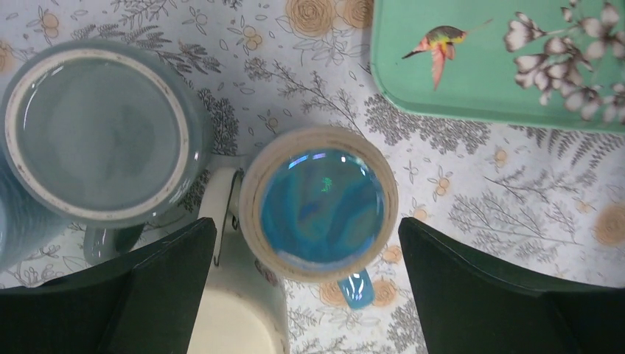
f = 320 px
I'm about to grab the light blue mug at <320, 199>. How wide is it (metres)? No need to be exact.
0.08 m.
Which of these two is further from the camera: the tray, the handle at <354, 285>?
The tray.
